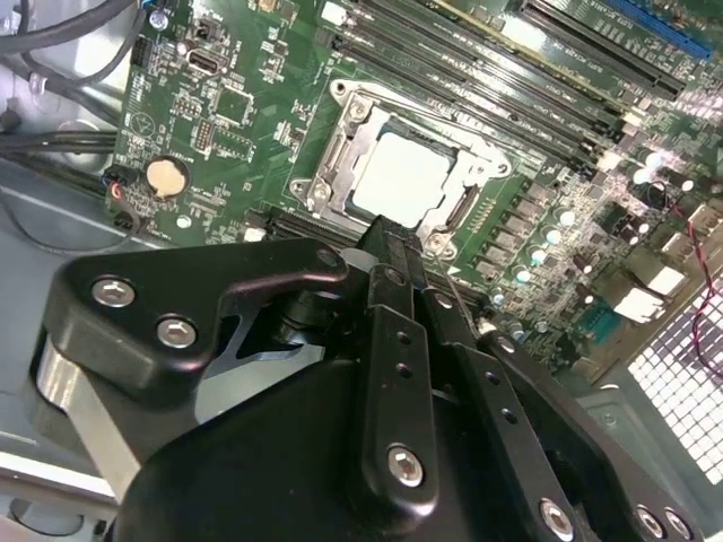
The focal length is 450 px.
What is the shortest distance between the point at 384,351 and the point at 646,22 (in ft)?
0.696

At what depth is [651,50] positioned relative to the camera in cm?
21.1

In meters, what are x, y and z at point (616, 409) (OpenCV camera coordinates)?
(0.140, 0.077, 0.242)

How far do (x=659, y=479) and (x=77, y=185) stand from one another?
347 mm

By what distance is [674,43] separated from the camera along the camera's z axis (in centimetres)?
20.6

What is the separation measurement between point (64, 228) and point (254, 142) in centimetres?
11.3

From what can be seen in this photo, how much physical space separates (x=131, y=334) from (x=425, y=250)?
20.8 cm

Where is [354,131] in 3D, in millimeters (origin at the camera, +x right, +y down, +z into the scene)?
(-3, -69, 227)

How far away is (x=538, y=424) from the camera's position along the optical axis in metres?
0.104

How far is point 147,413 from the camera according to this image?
0.069 m

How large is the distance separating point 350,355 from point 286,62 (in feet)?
0.553

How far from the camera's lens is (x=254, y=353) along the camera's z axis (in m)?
0.106

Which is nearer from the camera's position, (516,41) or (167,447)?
(167,447)

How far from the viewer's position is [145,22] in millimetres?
207

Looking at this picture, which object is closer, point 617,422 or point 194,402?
point 194,402

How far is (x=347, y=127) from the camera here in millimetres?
226

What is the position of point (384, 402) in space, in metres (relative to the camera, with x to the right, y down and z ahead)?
(0.004, 0.023, 0.075)

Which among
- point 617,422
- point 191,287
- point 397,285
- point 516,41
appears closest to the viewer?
point 191,287

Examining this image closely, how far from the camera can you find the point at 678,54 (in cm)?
21.2

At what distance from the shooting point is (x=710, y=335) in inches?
8.70

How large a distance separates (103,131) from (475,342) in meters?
0.238

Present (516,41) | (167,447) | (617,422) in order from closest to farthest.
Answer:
1. (167,447)
2. (516,41)
3. (617,422)

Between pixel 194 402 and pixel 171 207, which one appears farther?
pixel 171 207
